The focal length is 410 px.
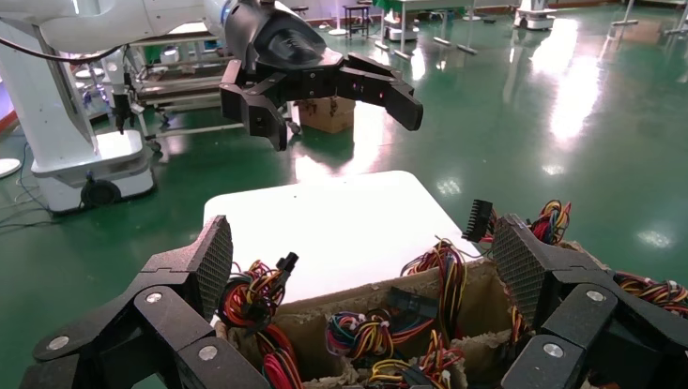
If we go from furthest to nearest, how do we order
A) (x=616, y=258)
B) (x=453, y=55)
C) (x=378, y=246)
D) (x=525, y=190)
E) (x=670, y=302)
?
(x=453, y=55), (x=525, y=190), (x=616, y=258), (x=378, y=246), (x=670, y=302)

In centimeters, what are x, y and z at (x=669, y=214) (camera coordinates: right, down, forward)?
(172.5, 10.6, 219.3)

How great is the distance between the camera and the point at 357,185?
108.9cm

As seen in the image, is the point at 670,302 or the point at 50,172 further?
the point at 50,172

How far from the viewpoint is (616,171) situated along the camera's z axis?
2.606m

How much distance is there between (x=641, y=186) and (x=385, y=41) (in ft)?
14.884

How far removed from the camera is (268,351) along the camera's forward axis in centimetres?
37.3

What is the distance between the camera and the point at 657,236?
202.5 centimetres

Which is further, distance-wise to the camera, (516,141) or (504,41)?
(504,41)

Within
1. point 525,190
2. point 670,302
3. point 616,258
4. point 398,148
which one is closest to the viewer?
point 670,302

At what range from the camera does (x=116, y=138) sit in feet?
7.923

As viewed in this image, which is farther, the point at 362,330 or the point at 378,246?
the point at 378,246

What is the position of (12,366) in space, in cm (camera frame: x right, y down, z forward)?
(-117.4, 60.9, 139.0)

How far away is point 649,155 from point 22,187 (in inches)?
159.98

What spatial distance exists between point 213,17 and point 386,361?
407 millimetres

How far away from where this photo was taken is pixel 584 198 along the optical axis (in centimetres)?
234.1

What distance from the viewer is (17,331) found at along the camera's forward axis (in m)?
1.516

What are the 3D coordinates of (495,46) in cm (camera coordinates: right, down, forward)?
(207.6, -204.2, 572.3)

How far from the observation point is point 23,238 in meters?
2.022

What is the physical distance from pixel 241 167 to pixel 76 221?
996mm

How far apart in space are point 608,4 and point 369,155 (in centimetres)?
810.2

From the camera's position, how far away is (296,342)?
1.282 ft

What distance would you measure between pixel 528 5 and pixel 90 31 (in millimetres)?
8162
